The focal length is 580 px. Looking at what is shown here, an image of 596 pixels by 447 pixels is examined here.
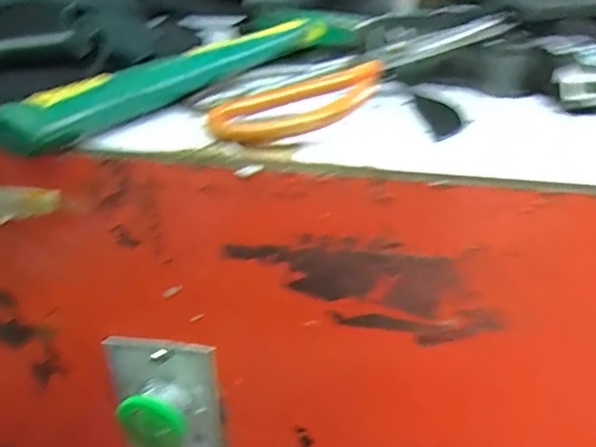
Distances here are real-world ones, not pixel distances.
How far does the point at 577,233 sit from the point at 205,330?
0.184 m

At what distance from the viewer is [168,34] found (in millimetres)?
475

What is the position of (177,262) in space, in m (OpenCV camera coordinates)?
(-0.060, 0.020, 0.288)

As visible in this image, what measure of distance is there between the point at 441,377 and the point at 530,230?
9.3 cm

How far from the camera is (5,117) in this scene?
24.8cm

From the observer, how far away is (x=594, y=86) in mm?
313

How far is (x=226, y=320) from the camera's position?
0.301 m

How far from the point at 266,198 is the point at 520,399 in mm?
160

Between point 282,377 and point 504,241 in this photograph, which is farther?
point 282,377

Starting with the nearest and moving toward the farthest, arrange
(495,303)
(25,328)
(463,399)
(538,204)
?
(538,204) → (495,303) → (463,399) → (25,328)

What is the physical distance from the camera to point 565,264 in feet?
0.821

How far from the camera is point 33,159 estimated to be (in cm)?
26.2

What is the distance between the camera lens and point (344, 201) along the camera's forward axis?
0.252 meters

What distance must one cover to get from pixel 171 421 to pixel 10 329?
0.352 ft

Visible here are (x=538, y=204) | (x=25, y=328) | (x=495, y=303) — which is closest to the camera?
(x=538, y=204)

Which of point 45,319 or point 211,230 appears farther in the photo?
point 45,319

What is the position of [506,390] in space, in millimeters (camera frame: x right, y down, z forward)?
(102, 82, 287)

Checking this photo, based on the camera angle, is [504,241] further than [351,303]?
No

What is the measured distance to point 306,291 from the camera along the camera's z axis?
0.930 feet

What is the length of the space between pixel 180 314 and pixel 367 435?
0.124m

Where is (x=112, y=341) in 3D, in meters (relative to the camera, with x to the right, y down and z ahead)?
(-0.101, 0.064, 0.316)

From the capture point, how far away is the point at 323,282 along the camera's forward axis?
279mm

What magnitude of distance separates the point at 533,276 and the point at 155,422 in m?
0.203
